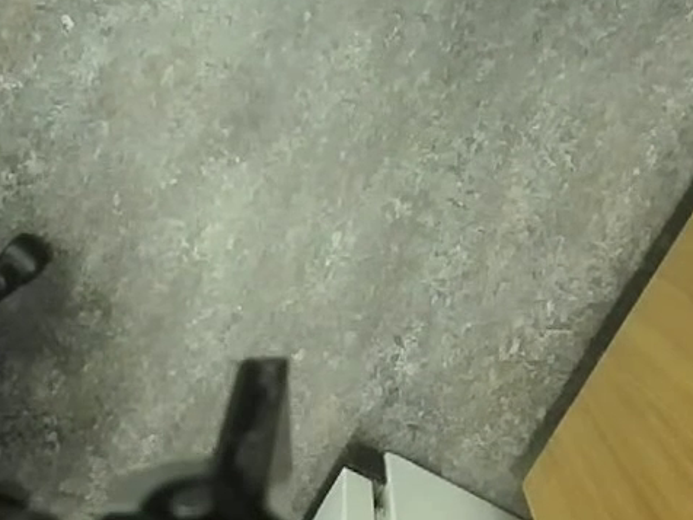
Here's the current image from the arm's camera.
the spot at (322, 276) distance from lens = 133.5 centimetres
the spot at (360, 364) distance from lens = 135.8 centimetres
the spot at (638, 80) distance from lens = 125.6 centimetres
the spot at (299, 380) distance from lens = 136.9 centimetres
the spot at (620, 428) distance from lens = 106.1 centimetres
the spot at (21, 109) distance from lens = 130.9 centimetres
